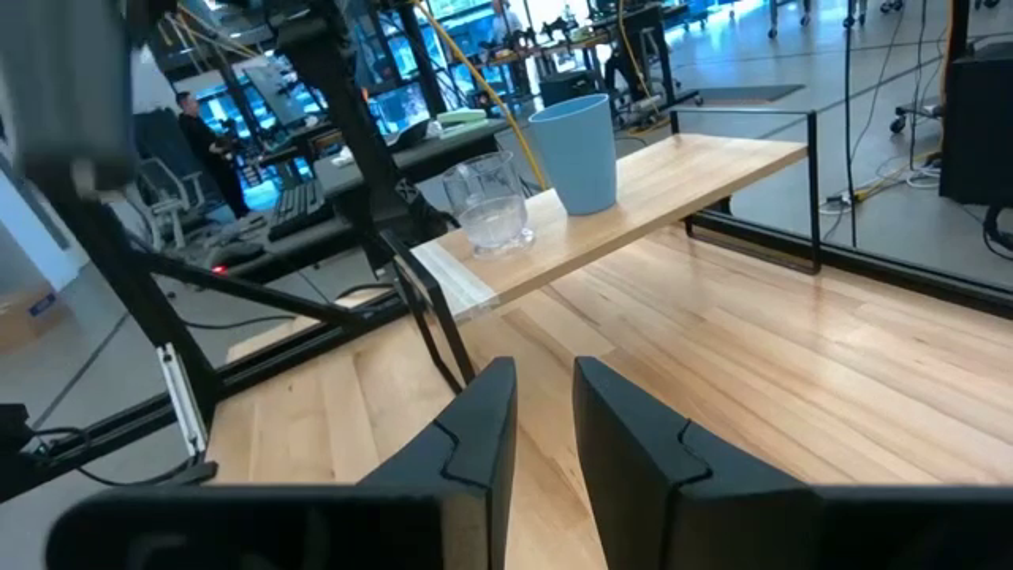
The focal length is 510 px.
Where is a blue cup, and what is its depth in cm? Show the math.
Pixel: (572, 127)
Edge pixels: (567, 102), (586, 214)
Size in the image = √((586 − 567)² + (214 − 102)²) = 114 px
Real size ≈ 11.5 cm
Distance = focal length × real size / size in the image = 510 × 11.5 / 114 = 51.4 cm
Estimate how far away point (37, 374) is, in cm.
308.8
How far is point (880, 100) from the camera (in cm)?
310.6
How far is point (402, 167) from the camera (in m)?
1.107
